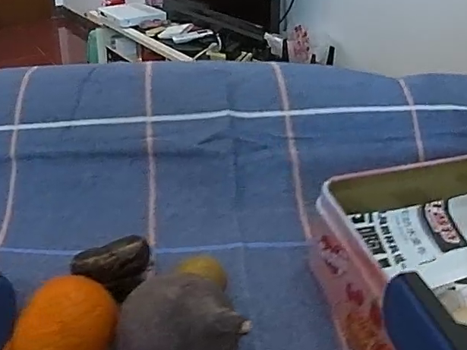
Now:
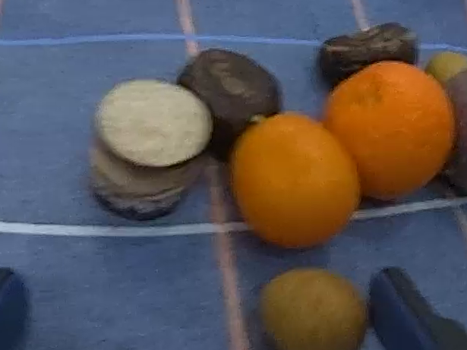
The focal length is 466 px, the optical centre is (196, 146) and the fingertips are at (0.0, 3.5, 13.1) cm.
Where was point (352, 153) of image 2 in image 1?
[12, 346]
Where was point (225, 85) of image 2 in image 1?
out of view
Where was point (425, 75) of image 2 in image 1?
[96, 288]
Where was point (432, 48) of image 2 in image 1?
[218, 249]
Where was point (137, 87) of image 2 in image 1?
out of view
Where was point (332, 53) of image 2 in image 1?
[75, 265]
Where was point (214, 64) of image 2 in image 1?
out of view
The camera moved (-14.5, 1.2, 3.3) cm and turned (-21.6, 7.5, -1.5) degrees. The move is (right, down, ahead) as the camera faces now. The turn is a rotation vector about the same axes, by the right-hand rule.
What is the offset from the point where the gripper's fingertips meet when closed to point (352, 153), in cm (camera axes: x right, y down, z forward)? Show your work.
Match in image 1: (12, 346)
Lens distortion: too large to triangulate
Depth by eye: about 13.7 cm
Right of the camera: about 4.8 cm
Down from the camera: about 0.2 cm
Offset = (right, down, depth) - fingertips = (4.8, 0.2, 13.7) - (0.0, 3.5, 13.1) = (4.8, -3.3, 0.6) cm
Between the fingers? no
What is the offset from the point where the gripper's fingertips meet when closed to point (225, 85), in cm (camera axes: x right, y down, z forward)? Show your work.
Match in image 1: out of view, so can't triangulate
Depth by eye: about 15.1 cm
Right of the camera = (x - centre x) * depth / focal length = (225 - 196) * 15.1 / 466 = 0.9 cm
Down from the camera = (y - centre y) * depth / focal length = (85 - 146) * 15.1 / 466 = -2.0 cm
Offset = (right, down, depth) - fingertips = (0.9, -2.0, 15.1) - (0.0, 3.5, 13.1) = (0.9, -5.5, 2.0) cm
Between the fingers? no
